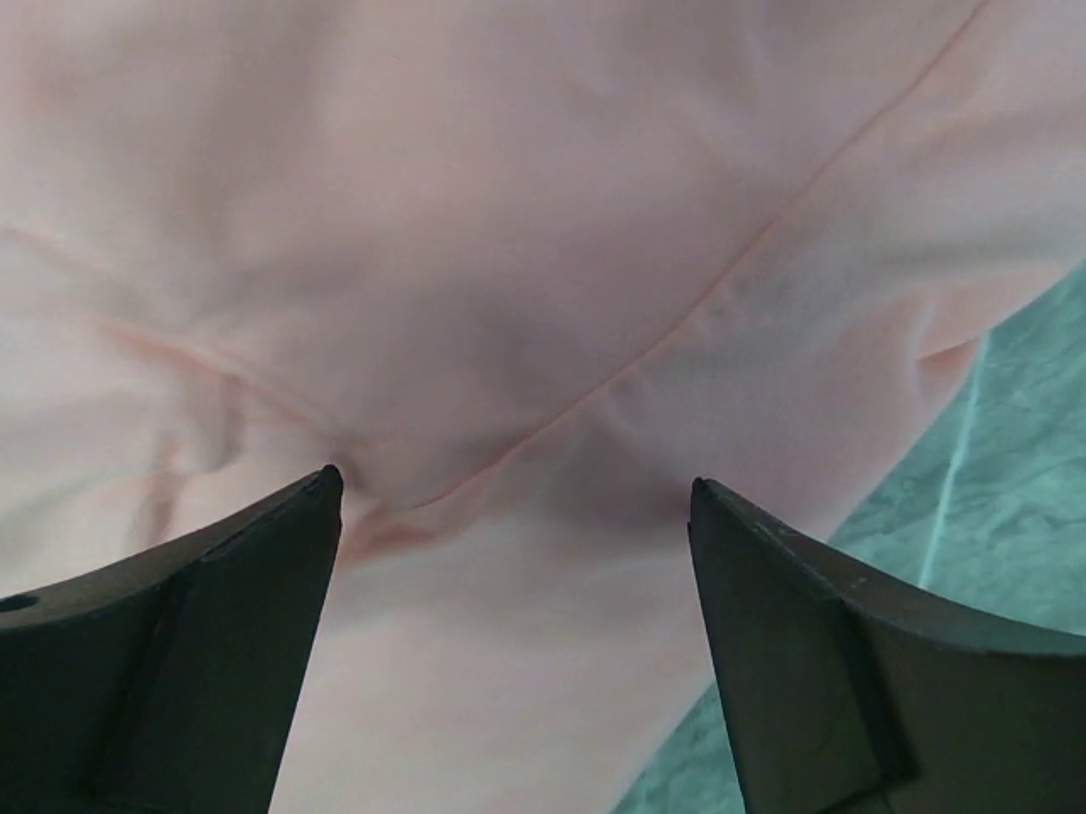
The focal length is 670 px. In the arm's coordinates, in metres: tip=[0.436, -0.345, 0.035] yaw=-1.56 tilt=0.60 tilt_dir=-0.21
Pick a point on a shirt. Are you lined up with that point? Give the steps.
Shirt: pixel (509, 255)
Where the gripper would land if it went straight down: (507, 463)
Gap right in the image ≈ 0.001 m
Gap up in the image ≈ 0.050 m
Image right, in the arm's axes = (cos(yaw), sin(yaw)) = (cos(-1.56), sin(-1.56)) = (0.011, -1.000)
Image up, in the arm's axes = (-sin(yaw), cos(yaw)) = (1.000, 0.011)
Move = gap right * image right + gap up * image up = 0.001 * (0.011, -1.000) + 0.050 * (1.000, 0.011) = (0.050, 0.000) m
Goal = tip + move = (0.436, -0.345) + (0.050, 0.000) = (0.486, -0.345) m
Distance to move = sqrt(0.050^2 + 0.000^2) = 0.050 m
Lined up (within 0.02 m)? 0.050 >= 0.02, so no
